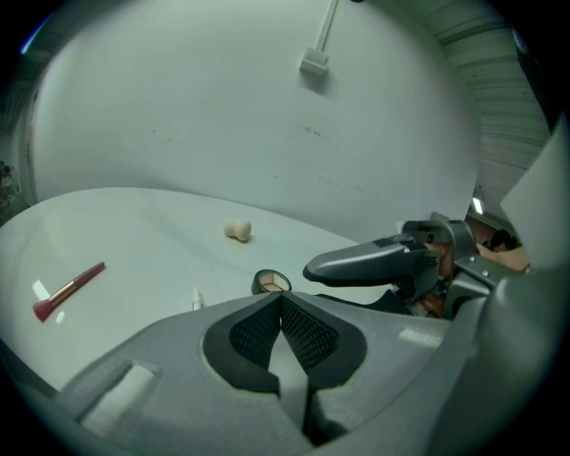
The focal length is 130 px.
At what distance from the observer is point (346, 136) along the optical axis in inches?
16.75

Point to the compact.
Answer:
[271,282]

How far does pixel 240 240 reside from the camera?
25.2 centimetres

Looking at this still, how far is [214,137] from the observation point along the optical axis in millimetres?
378

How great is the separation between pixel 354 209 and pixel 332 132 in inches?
12.77

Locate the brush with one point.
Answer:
(68, 289)

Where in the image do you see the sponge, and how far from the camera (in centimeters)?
[237, 232], 24.4 centimeters

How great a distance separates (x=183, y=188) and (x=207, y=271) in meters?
0.42

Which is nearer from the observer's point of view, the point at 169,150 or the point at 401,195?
the point at 169,150

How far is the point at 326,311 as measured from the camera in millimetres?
70

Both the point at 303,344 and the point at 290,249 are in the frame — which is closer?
the point at 303,344

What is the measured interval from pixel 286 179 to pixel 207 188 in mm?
290

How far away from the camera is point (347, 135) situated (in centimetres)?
42.4

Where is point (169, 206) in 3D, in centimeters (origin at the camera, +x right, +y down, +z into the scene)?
(-31.1, -5.4, 29.9)

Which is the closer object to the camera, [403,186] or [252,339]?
[252,339]

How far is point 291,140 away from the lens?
0.41 meters

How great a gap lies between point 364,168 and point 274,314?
598mm

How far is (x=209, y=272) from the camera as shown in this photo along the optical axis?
0.17 metres

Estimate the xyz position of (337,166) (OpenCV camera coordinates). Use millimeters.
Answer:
(205, -226, 467)

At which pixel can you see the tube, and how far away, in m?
(196, 299), 0.123 m

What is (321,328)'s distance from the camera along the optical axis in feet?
0.20
